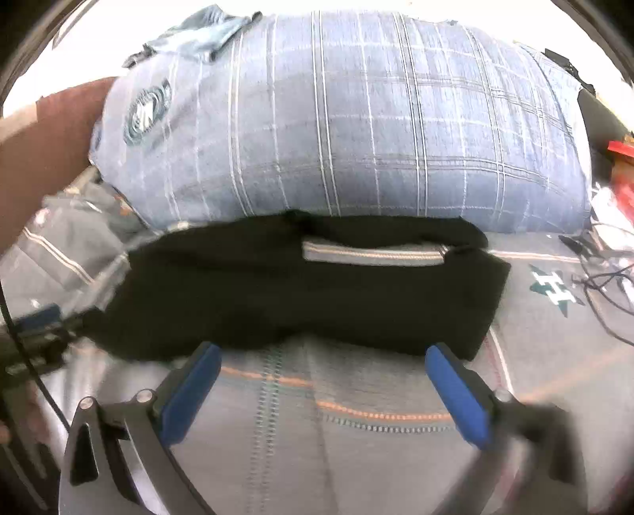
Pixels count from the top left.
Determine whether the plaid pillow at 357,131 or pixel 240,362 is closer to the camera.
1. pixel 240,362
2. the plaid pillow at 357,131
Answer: 1. pixel 240,362
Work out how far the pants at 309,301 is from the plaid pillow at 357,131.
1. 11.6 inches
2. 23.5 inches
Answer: 1. 11.6 inches
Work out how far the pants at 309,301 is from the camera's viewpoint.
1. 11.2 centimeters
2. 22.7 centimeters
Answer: 2. 22.7 centimeters
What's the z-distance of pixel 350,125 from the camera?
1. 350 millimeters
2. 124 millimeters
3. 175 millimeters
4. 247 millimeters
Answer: 1. 350 millimeters
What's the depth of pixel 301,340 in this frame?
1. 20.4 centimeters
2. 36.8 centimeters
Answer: 1. 20.4 centimeters
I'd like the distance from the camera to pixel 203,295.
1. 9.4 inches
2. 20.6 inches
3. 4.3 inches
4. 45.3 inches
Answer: 1. 9.4 inches
